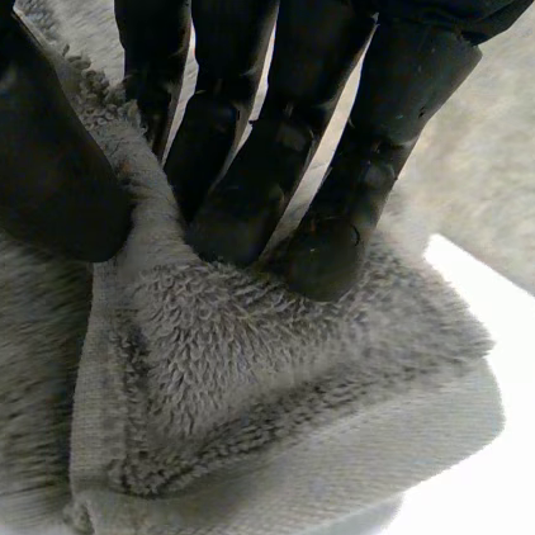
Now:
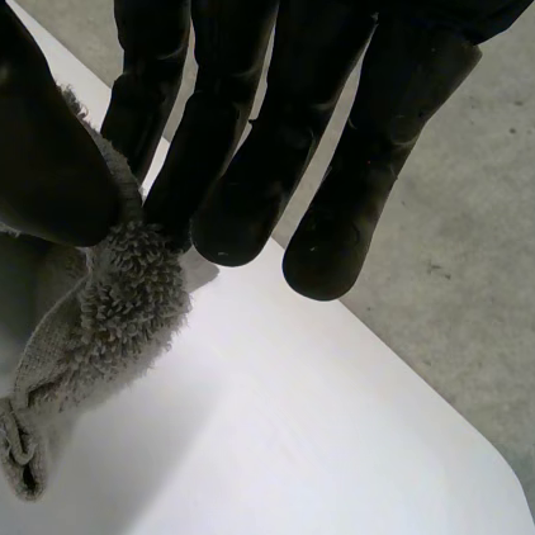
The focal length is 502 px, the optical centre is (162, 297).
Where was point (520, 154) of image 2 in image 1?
out of view
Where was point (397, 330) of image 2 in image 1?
out of view
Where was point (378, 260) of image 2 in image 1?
out of view
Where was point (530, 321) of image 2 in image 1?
out of view
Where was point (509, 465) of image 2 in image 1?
out of view
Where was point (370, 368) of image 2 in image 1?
out of view
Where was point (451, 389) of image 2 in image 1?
out of view
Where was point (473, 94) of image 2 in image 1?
out of view
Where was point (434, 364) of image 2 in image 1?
out of view
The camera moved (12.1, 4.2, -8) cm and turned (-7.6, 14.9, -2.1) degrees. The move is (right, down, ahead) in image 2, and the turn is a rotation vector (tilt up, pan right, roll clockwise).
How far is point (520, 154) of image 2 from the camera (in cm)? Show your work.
In image 1: out of view, so can't triangulate
Estimated depth ~ 52.8 cm
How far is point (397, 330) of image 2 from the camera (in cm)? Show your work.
In image 1: out of view, so can't triangulate
Estimated depth ~ 62.7 cm
